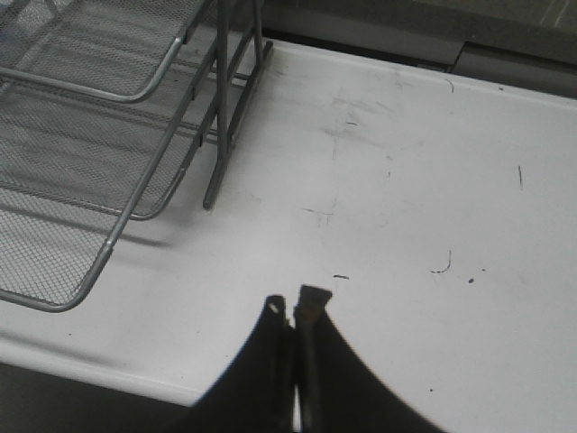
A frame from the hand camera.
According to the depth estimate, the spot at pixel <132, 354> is thirty-seven centimetres from the camera.
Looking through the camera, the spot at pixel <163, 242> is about forty-four centimetres away.
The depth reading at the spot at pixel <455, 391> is thirty-eight centimetres.
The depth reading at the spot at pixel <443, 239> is forty-six centimetres.
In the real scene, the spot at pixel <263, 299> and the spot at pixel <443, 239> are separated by twenty centimetres, point to point.
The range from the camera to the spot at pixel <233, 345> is thirty-eight centimetres.
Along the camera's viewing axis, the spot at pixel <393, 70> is sixty-one centimetres out.
